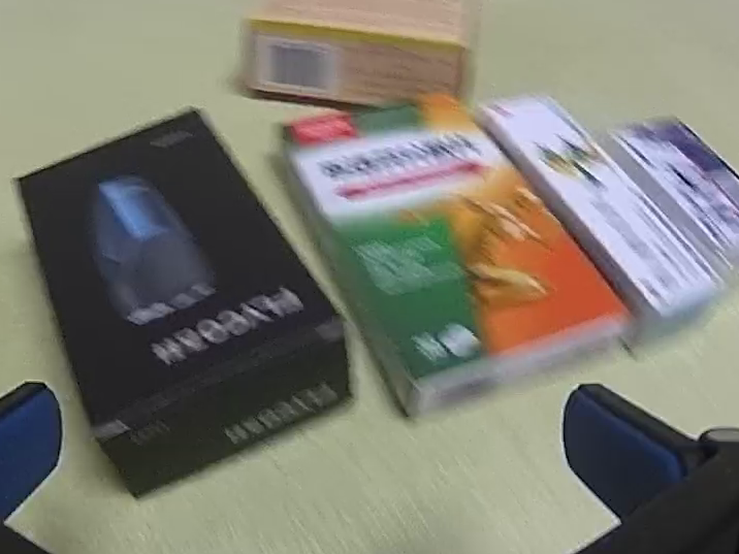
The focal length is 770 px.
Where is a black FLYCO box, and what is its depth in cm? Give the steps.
Pixel: (201, 340)
Endpoints: (64, 342), (291, 249)
Size in pixels = sqrt((291 - 64)^2 + (342 - 249)^2) = 245 px
True size ≈ 7.5 cm
Distance = focal length * true size / size in pixels = 770 * 7.5 / 245 = 23.6 cm
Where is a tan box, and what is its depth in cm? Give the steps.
Pixel: (327, 33)
Endpoints: (246, 28), (471, 50)
Size in pixels = sqrt((471 - 246)^2 + (50 - 28)^2) = 226 px
True size ≈ 10.7 cm
Distance = focal length * true size / size in pixels = 770 * 10.7 / 226 = 36.5 cm
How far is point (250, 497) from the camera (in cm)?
22.5
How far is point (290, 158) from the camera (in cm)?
31.5
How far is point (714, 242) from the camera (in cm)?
27.2
